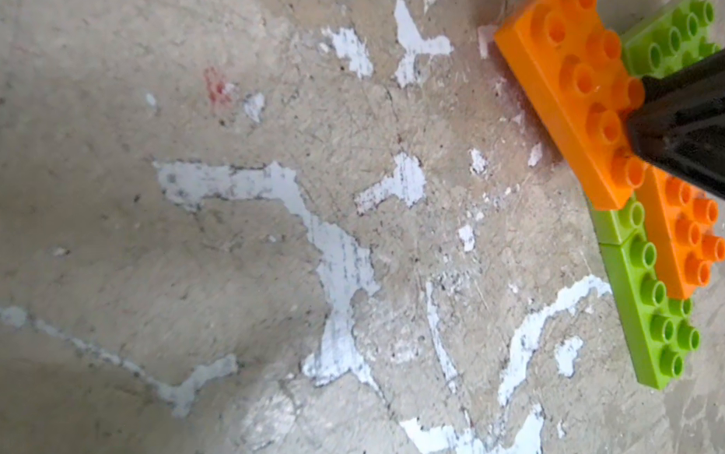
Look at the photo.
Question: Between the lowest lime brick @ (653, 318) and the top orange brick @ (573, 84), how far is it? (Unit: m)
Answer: That's roughly 0.098m.

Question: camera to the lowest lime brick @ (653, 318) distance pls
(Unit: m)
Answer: Its depth is about 0.187m.

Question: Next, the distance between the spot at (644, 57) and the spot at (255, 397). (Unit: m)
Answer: approx 0.152m

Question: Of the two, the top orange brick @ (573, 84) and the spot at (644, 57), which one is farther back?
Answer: The spot at (644, 57), I'd say.

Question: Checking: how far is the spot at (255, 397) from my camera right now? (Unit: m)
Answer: It's roughly 0.124m from the lens.

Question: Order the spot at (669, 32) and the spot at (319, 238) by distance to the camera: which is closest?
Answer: The spot at (319, 238) is nearer.

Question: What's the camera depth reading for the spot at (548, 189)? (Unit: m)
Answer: It's about 0.173m away.

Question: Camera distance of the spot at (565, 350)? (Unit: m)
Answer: 0.182m from the camera.

